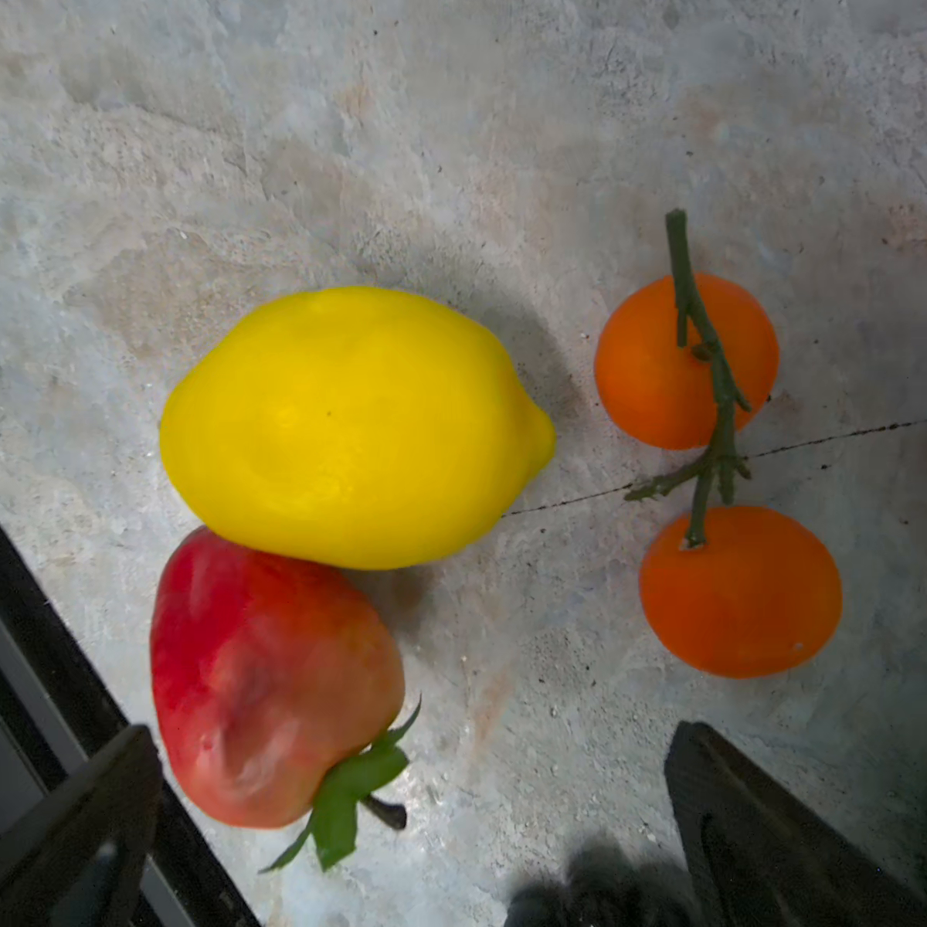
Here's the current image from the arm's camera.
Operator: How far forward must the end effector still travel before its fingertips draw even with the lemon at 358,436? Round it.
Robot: Roughly 3 cm.
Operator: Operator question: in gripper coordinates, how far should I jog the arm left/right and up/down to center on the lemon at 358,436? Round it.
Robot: Left by 1 cm, up by 5 cm.
